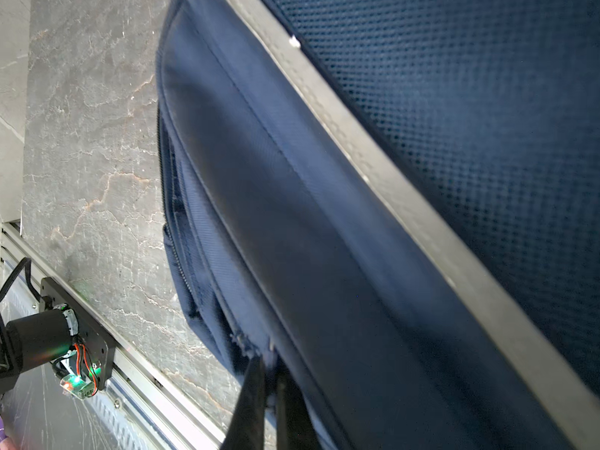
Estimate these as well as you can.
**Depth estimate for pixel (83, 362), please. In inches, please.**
11.9

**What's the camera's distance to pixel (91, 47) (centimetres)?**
28.8

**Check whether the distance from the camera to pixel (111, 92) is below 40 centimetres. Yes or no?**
Yes

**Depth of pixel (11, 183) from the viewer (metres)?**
0.436

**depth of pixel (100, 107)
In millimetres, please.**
286

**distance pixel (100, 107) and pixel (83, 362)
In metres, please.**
0.312

